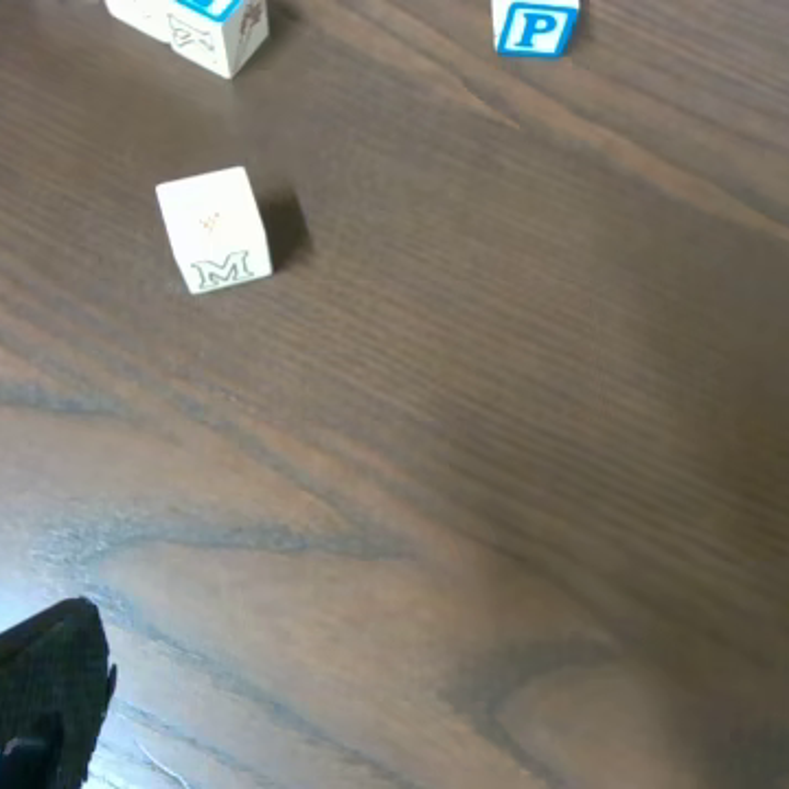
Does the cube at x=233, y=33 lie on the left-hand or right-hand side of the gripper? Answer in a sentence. Relative to the gripper, the cube at x=233, y=33 is on the left.
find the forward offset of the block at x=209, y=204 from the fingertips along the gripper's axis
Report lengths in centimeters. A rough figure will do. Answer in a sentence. In the gripper's forward direction, the gap from the tips to the block at x=209, y=204 measures 17 cm.
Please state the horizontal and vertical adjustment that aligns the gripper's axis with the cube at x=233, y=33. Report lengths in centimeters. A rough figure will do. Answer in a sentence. The alignment correction needed for the cube at x=233, y=33 in gripper coordinates is 8 cm left and 8 cm up.
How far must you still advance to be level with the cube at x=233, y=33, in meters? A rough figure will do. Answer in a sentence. The fingertips would come level with the cube at x=233, y=33 after a forward move of 0.23 m.
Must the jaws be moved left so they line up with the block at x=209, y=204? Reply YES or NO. YES
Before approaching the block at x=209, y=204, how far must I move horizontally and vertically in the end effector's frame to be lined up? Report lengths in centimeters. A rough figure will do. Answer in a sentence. The alignment correction needed for the block at x=209, y=204 in gripper coordinates is 8 cm left and 3 cm up.
